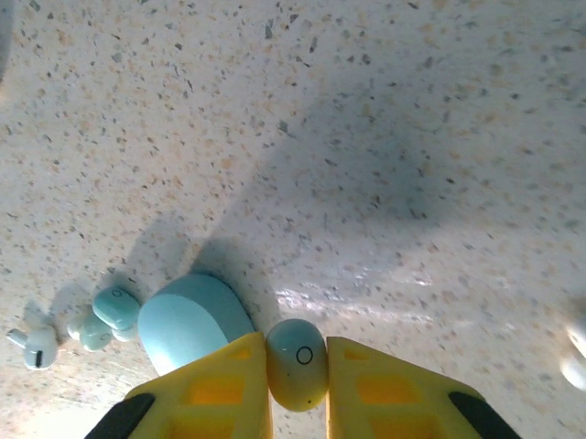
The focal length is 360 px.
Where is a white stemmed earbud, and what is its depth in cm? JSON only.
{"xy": [39, 345], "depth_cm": 18.8}
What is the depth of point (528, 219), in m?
0.115
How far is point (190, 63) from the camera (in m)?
0.130
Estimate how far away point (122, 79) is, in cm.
13.9
